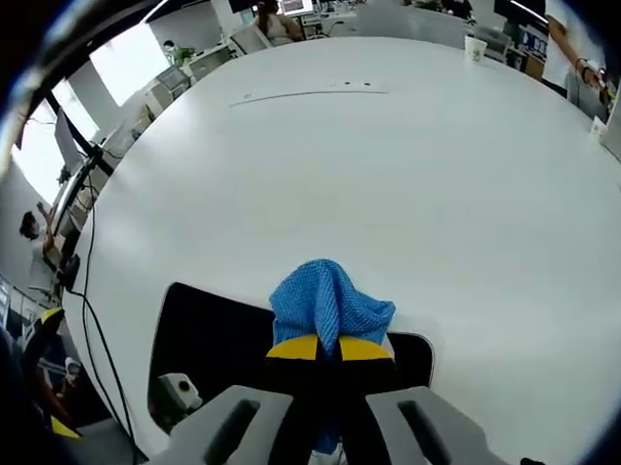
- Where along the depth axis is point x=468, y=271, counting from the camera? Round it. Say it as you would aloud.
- thirteen centimetres
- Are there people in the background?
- Yes, a few people can be seen around the room.
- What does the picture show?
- It shows a gripper holding a blue cloth over a big white table in an office-like room.
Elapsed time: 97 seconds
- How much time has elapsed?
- 97 seconds
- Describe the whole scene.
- A gripper with yellow-tipped fingers holds a bunched blue cloth above a large white table, with a flat black object beneath it. Black cables run along the left side of the table. Behind it is an office-like room with people, chairs, screens and bright windows.
